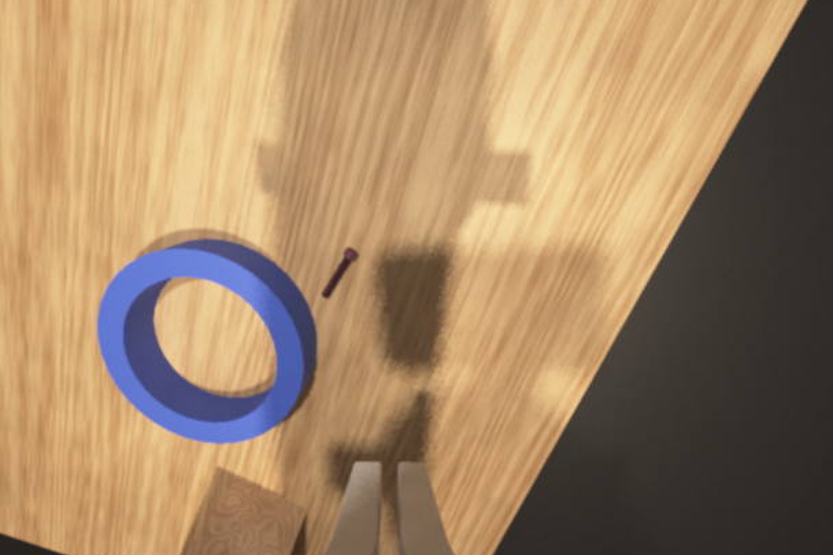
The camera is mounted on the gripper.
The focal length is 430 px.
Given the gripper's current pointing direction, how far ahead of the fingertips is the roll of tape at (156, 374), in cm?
Close to 12.9 cm.

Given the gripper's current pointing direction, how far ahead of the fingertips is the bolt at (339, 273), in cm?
Close to 11.9 cm.

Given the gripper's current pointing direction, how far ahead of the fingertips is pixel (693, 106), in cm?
Close to 9.8 cm.

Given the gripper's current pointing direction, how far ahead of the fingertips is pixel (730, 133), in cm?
Close to 9.7 cm.

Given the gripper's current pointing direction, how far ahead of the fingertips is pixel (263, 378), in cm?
Close to 13.7 cm.

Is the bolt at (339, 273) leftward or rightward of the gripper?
Should be left.

